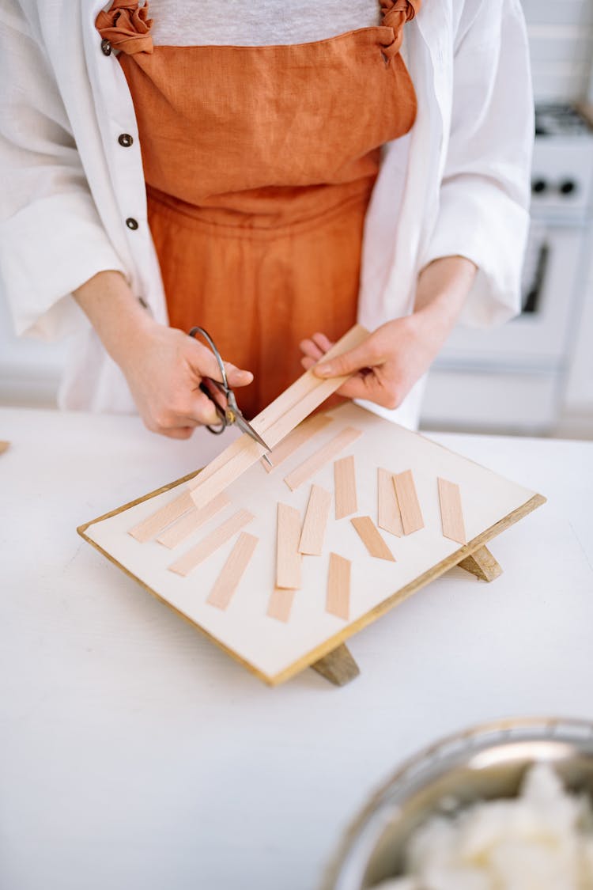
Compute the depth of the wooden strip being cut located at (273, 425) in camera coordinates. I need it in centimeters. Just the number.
83.6
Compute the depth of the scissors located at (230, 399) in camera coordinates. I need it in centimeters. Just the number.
81.4
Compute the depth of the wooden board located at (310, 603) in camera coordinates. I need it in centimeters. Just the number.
70.3
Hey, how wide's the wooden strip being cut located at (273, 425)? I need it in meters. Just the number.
0.029
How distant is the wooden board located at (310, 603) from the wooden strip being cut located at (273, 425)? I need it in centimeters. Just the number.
19.0
